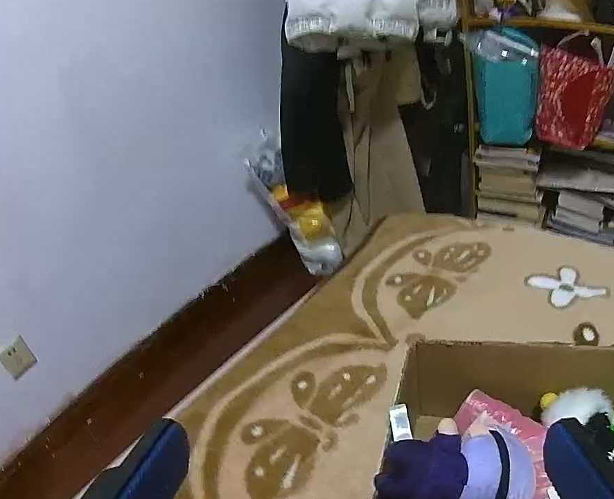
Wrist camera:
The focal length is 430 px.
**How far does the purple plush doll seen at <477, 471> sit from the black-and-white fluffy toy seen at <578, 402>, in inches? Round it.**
They're about 4 in apart.

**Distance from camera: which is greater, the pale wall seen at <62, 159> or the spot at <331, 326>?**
The pale wall seen at <62, 159> is the farther one.

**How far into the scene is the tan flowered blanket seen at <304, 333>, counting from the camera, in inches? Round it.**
It's roughly 21 in from the lens.

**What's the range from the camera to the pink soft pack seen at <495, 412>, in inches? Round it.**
About 11 in from the camera.

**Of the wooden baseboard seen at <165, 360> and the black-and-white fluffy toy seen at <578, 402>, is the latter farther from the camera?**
no

